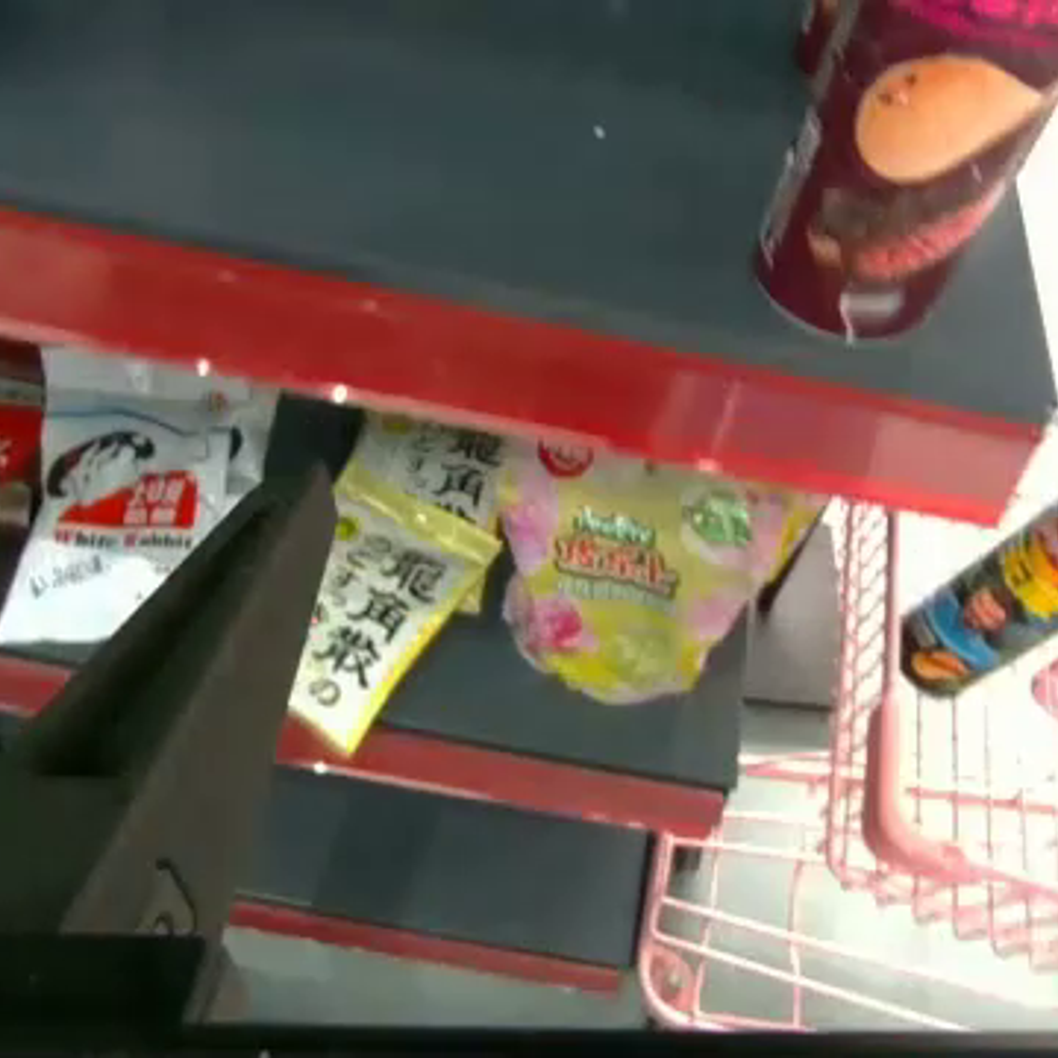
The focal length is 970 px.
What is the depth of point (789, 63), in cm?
42.8
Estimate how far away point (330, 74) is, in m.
0.359
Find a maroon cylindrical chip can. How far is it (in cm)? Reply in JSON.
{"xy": [944, 72], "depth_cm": 24.5}
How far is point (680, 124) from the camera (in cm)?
38.1
